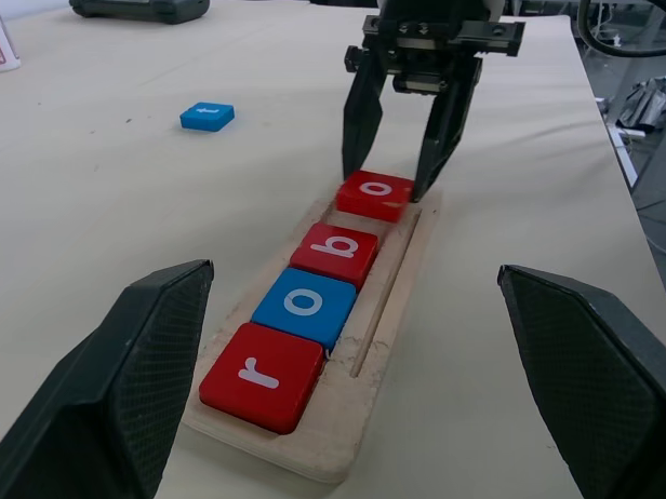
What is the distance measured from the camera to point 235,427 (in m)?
0.119

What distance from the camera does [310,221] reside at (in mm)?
200

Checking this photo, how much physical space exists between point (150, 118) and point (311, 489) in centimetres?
28.9

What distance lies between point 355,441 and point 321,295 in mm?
53

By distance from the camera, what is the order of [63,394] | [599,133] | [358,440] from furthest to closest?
[599,133] → [358,440] → [63,394]

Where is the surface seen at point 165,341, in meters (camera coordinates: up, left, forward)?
(-0.016, 0.028, 0.072)

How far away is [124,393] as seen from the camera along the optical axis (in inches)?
2.30

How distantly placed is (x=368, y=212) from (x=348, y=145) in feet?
0.127

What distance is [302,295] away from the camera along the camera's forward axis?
15.4cm

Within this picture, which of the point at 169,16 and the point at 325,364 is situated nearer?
the point at 325,364

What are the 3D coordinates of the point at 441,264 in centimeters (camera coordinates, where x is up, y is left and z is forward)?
(-0.6, -4.7, 18.7)

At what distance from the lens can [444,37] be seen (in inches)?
7.56

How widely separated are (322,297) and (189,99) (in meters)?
0.261

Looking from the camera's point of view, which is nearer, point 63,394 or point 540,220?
point 63,394

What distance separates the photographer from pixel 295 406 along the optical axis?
119mm

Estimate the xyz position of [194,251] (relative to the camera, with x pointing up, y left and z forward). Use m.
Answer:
(-0.001, 0.063, 0.192)

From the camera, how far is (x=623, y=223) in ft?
0.707

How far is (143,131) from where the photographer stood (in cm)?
29.7

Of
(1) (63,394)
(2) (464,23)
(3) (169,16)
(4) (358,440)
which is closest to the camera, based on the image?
(1) (63,394)

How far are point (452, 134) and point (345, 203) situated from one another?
6.1 cm

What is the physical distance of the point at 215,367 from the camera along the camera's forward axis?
128 millimetres

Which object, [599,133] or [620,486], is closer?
[620,486]
